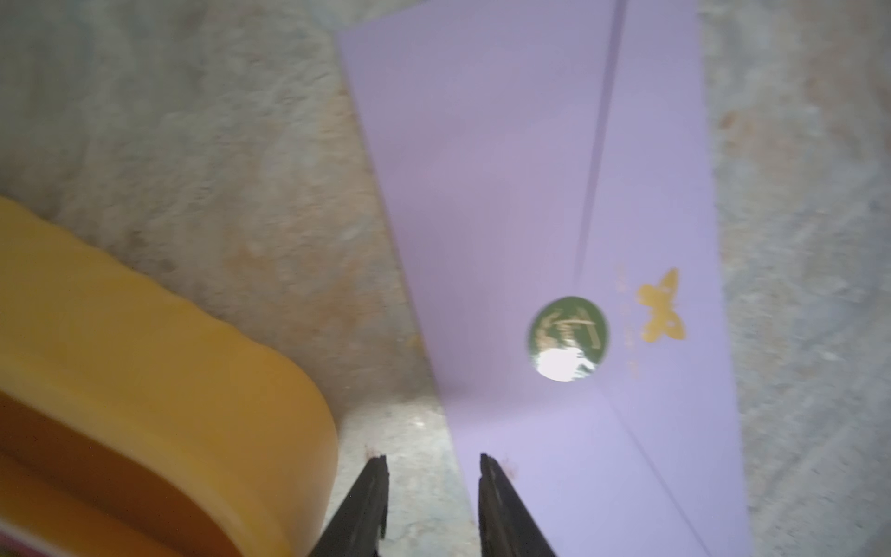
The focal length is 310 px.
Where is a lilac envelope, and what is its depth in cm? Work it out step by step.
Pixel: (530, 109)
Edges: (410, 296), (718, 264)
Span in pixels = sqrt((718 - 410)^2 + (296 - 264)^2) = 310 px
Real span ≈ 11.0 cm
Distance from the camera = focal length * real span / span in pixels = 310 * 11.0 / 310 = 11.0 cm
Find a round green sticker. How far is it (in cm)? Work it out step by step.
Pixel: (567, 331)
Edges: (568, 296), (568, 381)
Span in pixels = 381 - 296 = 85 px
Real span ≈ 3.1 cm
Distance from the camera = focal length * real span / span in pixels = 310 * 3.1 / 85 = 11.3 cm
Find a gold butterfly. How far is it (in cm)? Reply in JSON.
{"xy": [657, 296], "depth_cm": 11.2}
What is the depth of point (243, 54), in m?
0.098
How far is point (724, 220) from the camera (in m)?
0.107
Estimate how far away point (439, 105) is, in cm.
10.0
